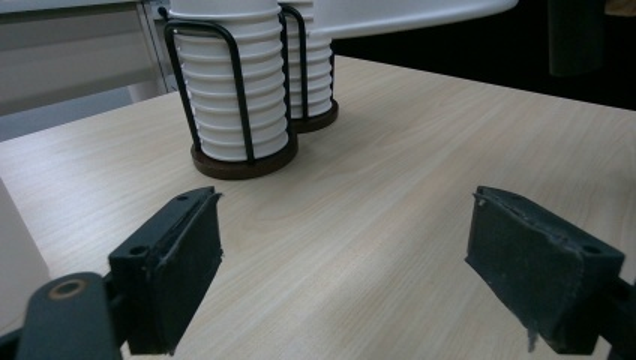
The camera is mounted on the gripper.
Input: Do you think the spot at pixel (204, 309) or the spot at pixel (578, 315) is closer to the camera? Reply in plain English.
Output: In this photo, of the spot at pixel (204, 309) and the spot at pixel (578, 315), the one closer to the camera is the spot at pixel (578, 315).
Input: Determine whether the spot at pixel (108, 29) is located at a distance greater than 200 cm from the camera.
Output: nope
Input: farther from camera: the spot at pixel (162, 75) than the spot at pixel (144, 186)?
Output: yep
Input: Quick one: depth of the spot at pixel (372, 125)? Reply in plain English.
Output: The depth of the spot at pixel (372, 125) is 38.3 cm.
Input: distance camera the spot at pixel (563, 152)
Reply in plain English.
Output: From where the picture was taken, the spot at pixel (563, 152) is about 32.2 cm away.
Input: How distant is the spot at pixel (144, 186) from the spot at pixel (162, 75)? Reply in plain English.
Output: Measured point to point, the spot at pixel (162, 75) and the spot at pixel (144, 186) are 153.4 cm apart.
Input: Any idea how far the spot at pixel (204, 309) is from the spot at pixel (578, 315)? Reply in plain English.
Output: The 3D distance between the spot at pixel (204, 309) and the spot at pixel (578, 315) comes to 17.4 cm.
